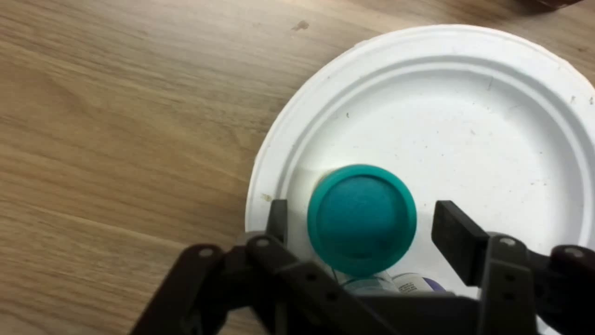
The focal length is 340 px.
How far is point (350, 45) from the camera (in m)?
0.197
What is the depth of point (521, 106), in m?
0.192
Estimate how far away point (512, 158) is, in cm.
20.7
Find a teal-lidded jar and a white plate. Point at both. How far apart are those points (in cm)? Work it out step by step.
Teal-lidded jar: at (362, 217), depth ≈ 17.3 cm
White plate: at (447, 103), depth ≈ 20.0 cm
Difference in the image plane ≈ 8.3 cm
Depth difference = 20.0 − 17.3 = 2.7 cm
Straight-line distance = √(difference in the image plane² + depth difference²) = √(8.3² + 2.7²) = 8.7 cm
